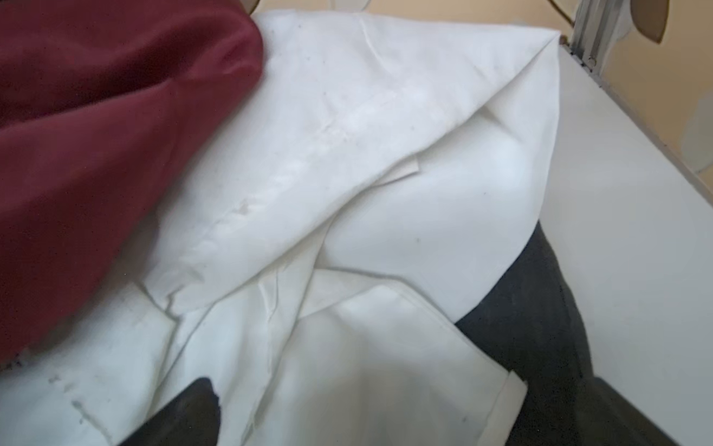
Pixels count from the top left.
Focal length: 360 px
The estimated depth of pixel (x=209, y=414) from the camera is 9.8 centimetres.
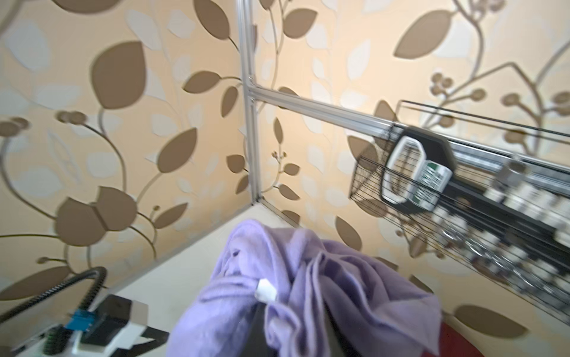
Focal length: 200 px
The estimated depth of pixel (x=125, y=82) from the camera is 46.6 centimetres.
